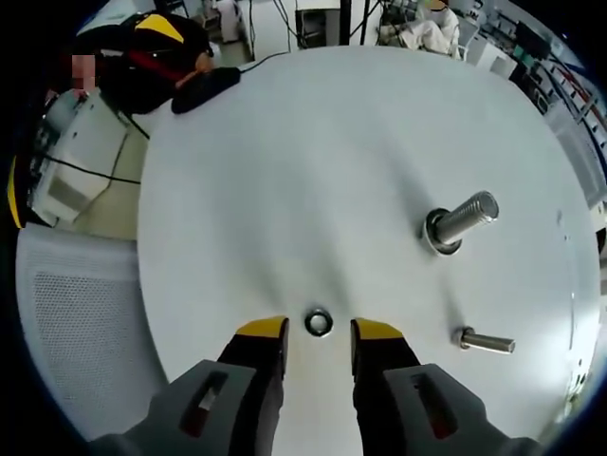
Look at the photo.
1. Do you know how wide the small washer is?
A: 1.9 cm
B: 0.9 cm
A: 1.9 cm
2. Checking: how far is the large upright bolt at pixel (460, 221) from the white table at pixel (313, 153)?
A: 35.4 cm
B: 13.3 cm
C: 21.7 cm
B: 13.3 cm
